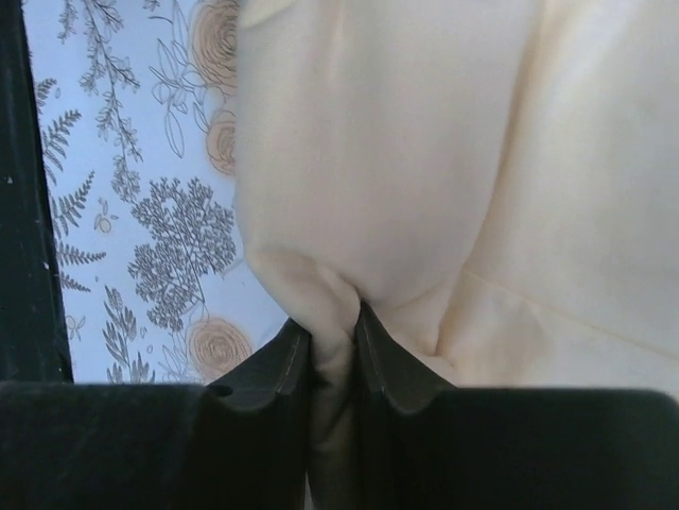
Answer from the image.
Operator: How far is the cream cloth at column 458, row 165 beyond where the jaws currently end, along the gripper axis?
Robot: 33 millimetres
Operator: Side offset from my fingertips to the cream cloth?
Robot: 41 millimetres to the right
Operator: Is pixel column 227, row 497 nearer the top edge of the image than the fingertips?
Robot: no
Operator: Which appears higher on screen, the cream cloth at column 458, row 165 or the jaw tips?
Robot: the cream cloth at column 458, row 165
